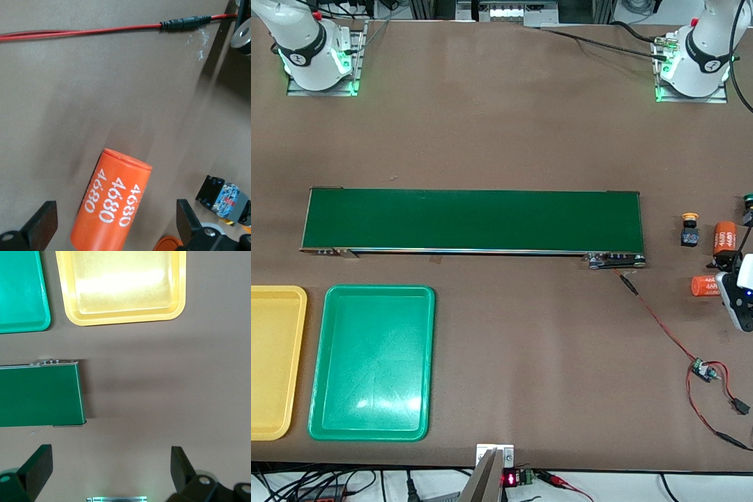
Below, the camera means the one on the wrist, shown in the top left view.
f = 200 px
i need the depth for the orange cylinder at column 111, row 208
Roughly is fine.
Around 16 centimetres.
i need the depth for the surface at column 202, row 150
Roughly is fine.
Around 23 centimetres.
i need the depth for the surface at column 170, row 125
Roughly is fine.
Around 22 centimetres.
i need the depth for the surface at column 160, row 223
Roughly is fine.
Around 22 centimetres.
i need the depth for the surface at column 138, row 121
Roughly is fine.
Around 20 centimetres.
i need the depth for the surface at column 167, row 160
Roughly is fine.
Around 22 centimetres.
